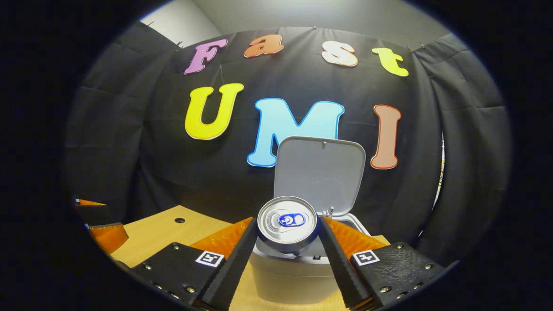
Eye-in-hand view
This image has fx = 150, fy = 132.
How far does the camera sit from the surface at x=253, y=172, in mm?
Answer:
549 mm
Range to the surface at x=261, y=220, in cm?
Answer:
13.6 cm
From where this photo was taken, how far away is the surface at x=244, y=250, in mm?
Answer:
93 mm
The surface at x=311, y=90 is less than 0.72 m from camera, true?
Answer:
yes
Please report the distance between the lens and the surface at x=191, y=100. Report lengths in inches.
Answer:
23.5 in
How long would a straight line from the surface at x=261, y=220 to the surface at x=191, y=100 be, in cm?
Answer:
71.7 cm
